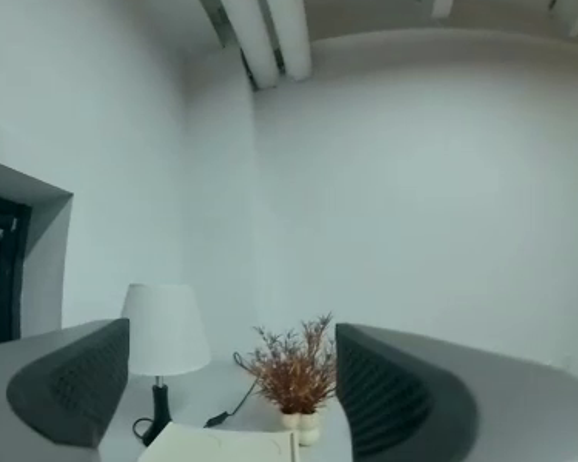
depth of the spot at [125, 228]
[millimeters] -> The camera is 675 mm from the spot at [125, 228].
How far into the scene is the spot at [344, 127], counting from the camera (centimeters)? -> Looks like 126.6 cm.
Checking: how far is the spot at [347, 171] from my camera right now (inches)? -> I'd say 48.2 in.
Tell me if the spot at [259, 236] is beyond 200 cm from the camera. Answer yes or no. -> no
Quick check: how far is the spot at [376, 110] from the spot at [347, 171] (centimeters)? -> Approximately 43.2 cm.
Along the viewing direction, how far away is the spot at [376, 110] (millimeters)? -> Approximately 1254 mm.
